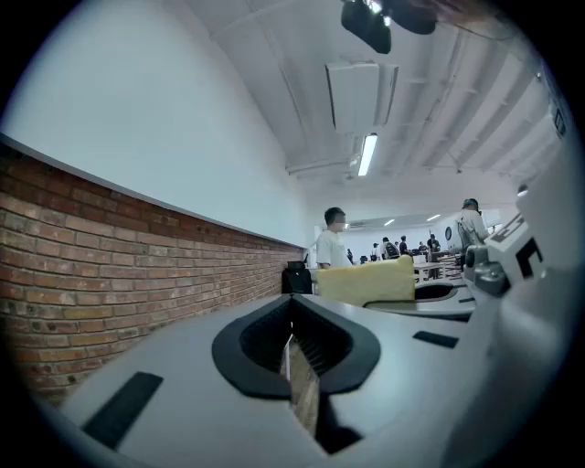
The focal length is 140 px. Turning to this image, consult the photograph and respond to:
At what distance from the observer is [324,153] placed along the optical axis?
2.602 meters

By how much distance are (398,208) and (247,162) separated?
4182 mm

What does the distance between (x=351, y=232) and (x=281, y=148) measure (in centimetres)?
372.2

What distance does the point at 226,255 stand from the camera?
1054 millimetres

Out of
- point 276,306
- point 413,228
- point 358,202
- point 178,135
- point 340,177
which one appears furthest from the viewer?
point 413,228

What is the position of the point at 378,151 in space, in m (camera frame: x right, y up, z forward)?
(2.025, 1.892, 2.652)

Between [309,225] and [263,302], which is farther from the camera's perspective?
[309,225]

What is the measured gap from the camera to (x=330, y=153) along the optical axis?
2.615 meters

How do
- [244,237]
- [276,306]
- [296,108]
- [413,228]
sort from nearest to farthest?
[276,306]
[244,237]
[296,108]
[413,228]

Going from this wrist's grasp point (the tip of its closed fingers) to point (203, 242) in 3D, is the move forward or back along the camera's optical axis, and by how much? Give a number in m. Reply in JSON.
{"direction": "forward", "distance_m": 0.737}

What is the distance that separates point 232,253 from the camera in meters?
1.126

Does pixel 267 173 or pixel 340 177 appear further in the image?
pixel 340 177

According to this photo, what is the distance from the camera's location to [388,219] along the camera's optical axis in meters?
3.709

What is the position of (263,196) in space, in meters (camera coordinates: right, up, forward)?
(-0.324, 0.401, 1.502)

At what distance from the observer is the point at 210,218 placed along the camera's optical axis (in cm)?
77.4

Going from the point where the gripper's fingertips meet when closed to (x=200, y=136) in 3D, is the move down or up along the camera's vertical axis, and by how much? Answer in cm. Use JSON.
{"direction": "up", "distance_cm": 65.3}

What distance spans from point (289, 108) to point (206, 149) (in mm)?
1571

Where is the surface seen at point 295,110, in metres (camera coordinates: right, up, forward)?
(0.045, 1.742, 1.590)

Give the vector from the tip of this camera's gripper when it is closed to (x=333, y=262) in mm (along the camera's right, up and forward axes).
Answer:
(435, -287, 1338)

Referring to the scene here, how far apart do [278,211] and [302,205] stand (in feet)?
5.647

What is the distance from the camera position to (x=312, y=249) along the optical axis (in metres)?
3.897

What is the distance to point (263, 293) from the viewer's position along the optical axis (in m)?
1.551

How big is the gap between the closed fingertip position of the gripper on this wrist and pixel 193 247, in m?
0.918

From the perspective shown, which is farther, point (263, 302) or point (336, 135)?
point (336, 135)

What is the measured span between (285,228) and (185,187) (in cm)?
160.5

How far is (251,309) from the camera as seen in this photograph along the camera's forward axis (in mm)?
84

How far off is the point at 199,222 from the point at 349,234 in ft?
15.543
